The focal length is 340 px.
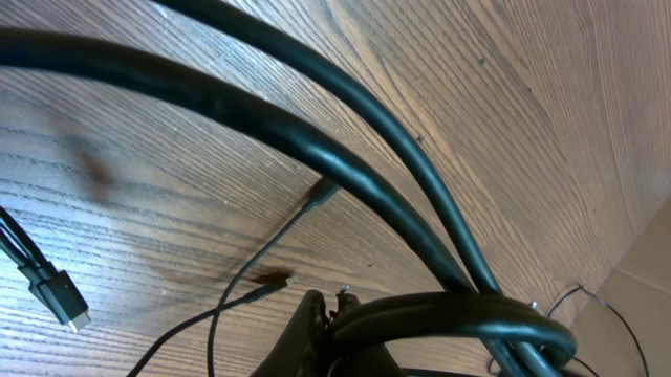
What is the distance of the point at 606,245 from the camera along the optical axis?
697 millimetres

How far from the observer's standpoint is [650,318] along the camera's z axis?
2.323ft

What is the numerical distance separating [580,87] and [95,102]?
1.663ft

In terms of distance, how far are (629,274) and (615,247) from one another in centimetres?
9.2

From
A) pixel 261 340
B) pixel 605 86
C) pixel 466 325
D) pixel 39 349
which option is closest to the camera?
pixel 466 325

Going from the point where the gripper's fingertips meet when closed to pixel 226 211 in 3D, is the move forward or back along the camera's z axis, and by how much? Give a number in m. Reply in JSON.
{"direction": "forward", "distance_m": 0.158}

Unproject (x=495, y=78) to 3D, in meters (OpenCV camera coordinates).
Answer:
(0.160, -0.112, 0.342)

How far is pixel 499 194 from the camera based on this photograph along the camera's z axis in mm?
426

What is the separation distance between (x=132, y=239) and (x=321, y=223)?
14.5 cm

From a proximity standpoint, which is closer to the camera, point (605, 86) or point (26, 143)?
point (26, 143)

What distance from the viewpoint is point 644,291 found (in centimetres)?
73.4

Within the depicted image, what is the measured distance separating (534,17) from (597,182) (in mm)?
359

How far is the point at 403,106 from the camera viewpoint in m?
0.297

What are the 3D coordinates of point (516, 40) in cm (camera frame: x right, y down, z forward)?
(17.8, -14.8, 33.6)

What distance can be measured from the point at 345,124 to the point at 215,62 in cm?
10.8

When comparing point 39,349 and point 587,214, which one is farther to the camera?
point 587,214

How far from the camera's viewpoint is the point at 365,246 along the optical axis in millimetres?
342

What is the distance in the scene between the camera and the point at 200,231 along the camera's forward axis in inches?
9.84

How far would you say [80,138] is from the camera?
0.630ft

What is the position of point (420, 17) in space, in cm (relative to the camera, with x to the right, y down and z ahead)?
(6.8, -13.8, 27.2)

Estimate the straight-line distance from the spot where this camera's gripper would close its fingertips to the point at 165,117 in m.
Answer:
0.173

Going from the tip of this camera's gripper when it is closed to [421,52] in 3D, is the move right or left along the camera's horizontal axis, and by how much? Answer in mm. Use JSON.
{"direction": "right", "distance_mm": 73}

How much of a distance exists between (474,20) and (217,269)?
306 mm

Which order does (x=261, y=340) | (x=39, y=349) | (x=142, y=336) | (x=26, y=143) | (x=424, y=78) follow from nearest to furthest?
1. (x=26, y=143)
2. (x=39, y=349)
3. (x=142, y=336)
4. (x=424, y=78)
5. (x=261, y=340)

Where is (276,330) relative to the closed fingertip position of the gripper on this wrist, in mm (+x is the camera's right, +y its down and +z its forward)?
(-57, 102, 231)

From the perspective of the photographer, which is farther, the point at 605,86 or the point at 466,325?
the point at 605,86

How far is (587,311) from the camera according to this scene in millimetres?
778
